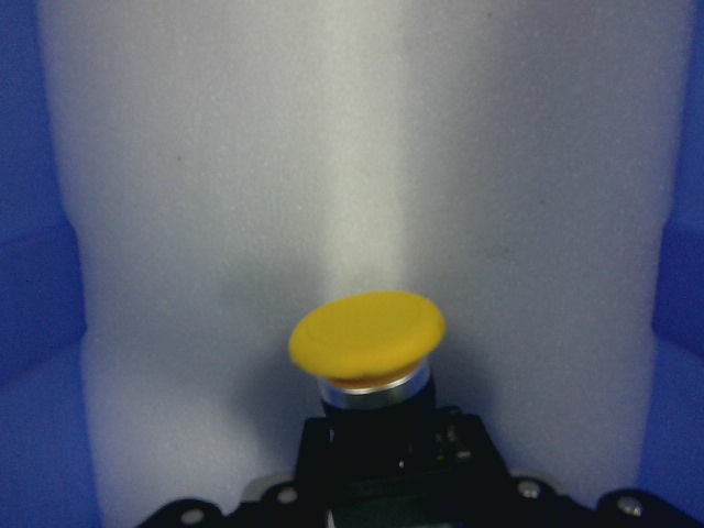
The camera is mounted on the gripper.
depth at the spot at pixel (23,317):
13.2 centimetres
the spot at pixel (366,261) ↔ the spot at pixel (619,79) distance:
8.7 centimetres
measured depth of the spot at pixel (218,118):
14.5 centimetres
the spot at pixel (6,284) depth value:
12.6 centimetres
